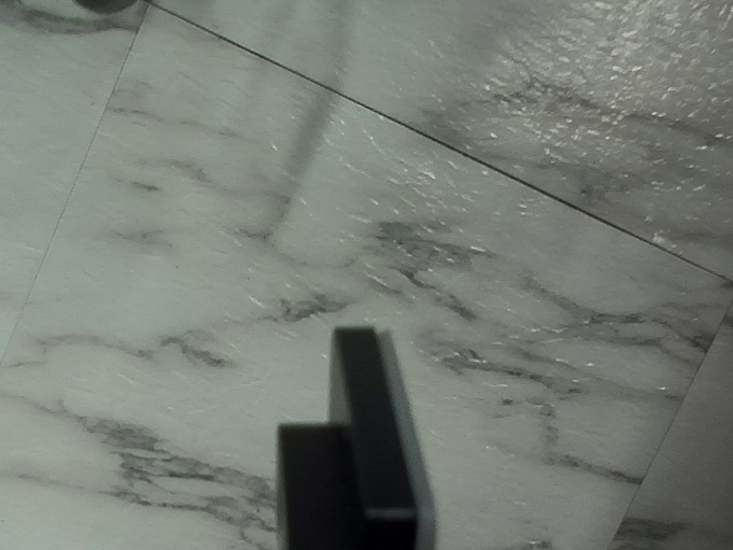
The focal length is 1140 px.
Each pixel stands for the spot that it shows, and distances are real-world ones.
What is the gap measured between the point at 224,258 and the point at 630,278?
0.196 m

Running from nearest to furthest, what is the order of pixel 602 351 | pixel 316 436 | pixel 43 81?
pixel 316 436, pixel 43 81, pixel 602 351

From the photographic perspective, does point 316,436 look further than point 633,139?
No

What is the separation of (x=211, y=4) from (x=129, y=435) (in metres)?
0.194

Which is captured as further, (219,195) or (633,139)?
(633,139)

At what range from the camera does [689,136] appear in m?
0.566

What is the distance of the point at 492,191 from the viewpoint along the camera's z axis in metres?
0.544

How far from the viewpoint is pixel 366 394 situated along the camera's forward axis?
4.95 inches

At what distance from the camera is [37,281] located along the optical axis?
1.624ft

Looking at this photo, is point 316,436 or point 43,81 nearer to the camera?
point 316,436

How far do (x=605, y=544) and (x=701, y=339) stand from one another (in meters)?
0.111

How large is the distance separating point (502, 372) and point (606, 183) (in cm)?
10.0

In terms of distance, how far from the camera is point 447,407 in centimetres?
55.2

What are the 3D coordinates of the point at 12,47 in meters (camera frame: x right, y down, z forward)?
(-0.150, -0.096, 0.482)

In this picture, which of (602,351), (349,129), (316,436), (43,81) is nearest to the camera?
(316,436)

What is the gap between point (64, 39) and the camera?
487 mm

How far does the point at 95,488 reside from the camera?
51.3 centimetres

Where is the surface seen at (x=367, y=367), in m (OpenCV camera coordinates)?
(0.000, 0.011, 0.132)

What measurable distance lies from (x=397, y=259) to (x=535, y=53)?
111 millimetres

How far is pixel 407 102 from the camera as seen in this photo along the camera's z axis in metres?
0.529

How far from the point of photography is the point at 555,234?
55.5cm

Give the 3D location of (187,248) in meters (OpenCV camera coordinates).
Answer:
(-0.080, -0.012, 0.511)

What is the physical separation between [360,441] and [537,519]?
1.552ft
